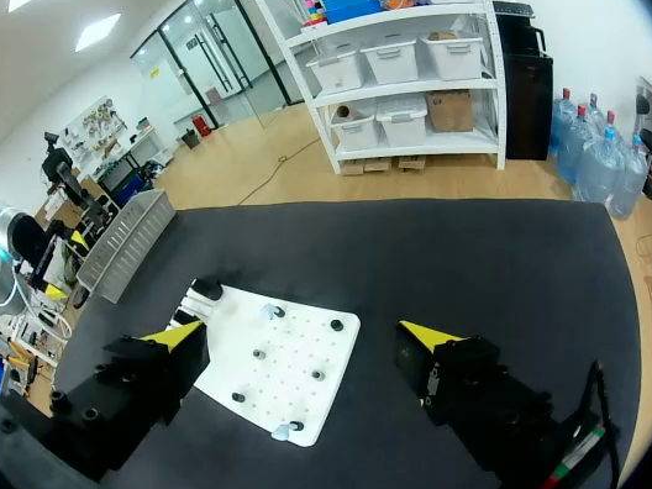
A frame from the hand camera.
the point at x=264, y=75 or the point at x=159, y=156 nearer camera: point at x=264, y=75
the point at x=331, y=141 depth (from camera) (feet): 5.6
the point at x=383, y=206 depth from viewpoint (feet): 1.3
shallower of the point at x=141, y=93 and the point at x=378, y=232: point at x=378, y=232
the point at x=427, y=30 depth estimate (feet): 3.8
